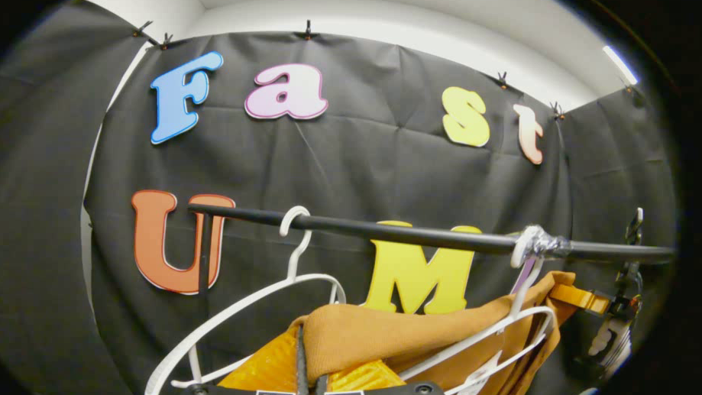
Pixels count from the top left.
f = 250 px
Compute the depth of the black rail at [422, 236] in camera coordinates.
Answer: 7.3 inches
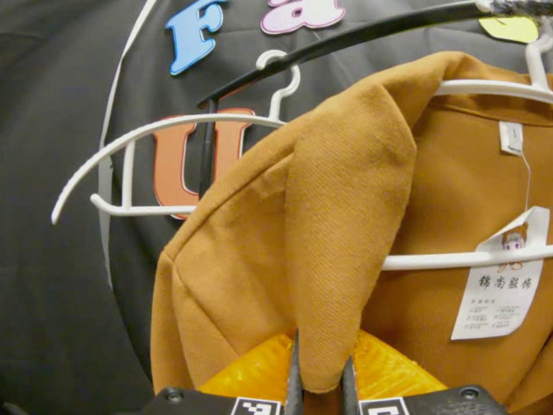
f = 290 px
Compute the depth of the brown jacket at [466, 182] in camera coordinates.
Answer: 4.3 inches
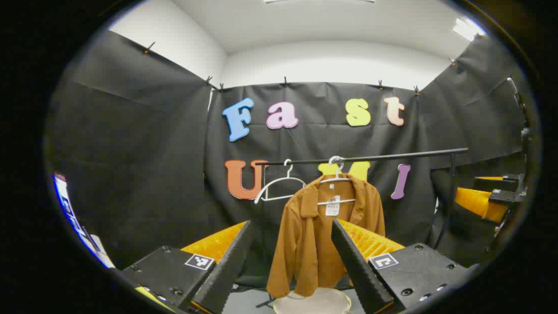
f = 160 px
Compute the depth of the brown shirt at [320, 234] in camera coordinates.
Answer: 19.4 inches
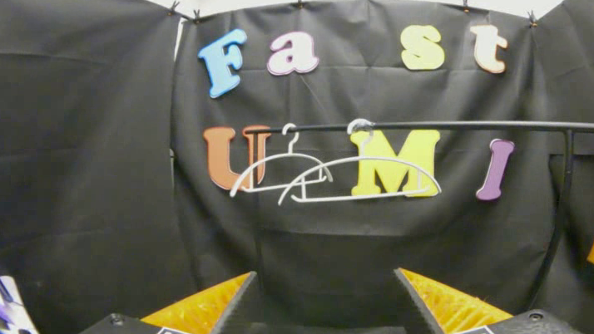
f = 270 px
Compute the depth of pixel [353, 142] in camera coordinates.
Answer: 36.2 inches
